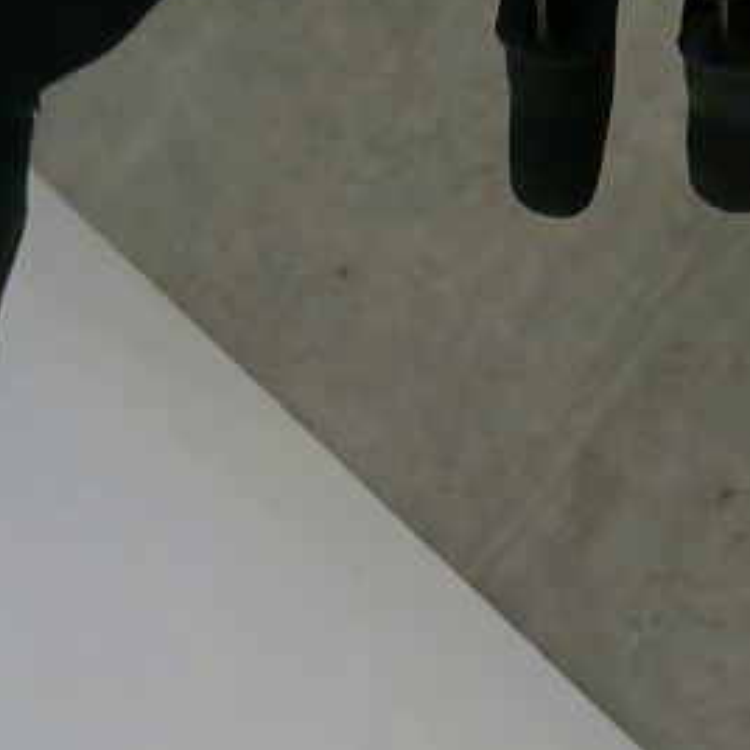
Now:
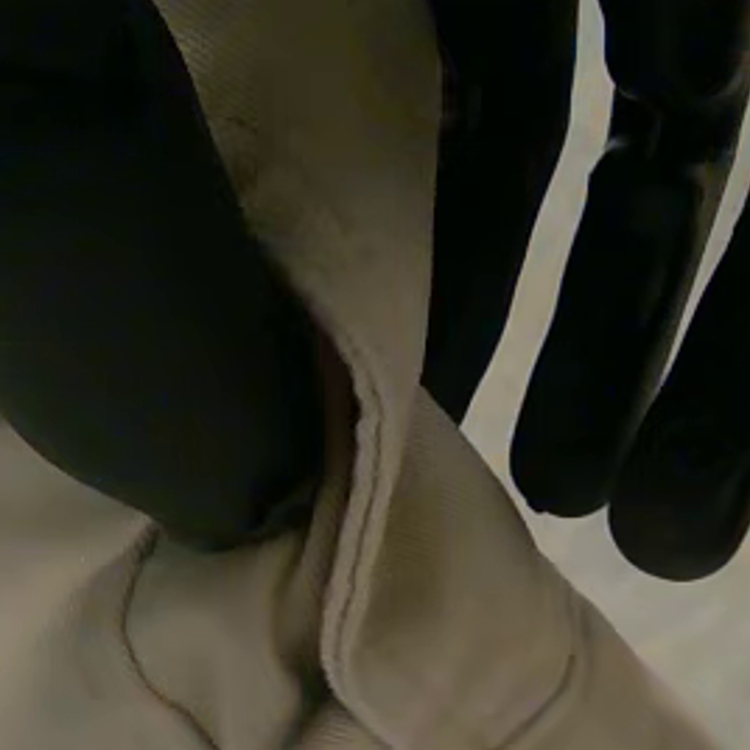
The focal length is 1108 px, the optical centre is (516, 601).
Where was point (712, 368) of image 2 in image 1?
moved
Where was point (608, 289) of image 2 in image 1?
moved
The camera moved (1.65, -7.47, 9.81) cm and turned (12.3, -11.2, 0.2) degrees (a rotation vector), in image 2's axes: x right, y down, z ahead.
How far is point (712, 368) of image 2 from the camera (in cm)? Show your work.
Match in image 1: it moved, so can't triangulate
Estimated depth ≈ 12.8 cm
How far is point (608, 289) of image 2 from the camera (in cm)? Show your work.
Match in image 1: it moved, so can't triangulate
Estimated depth ≈ 13.7 cm
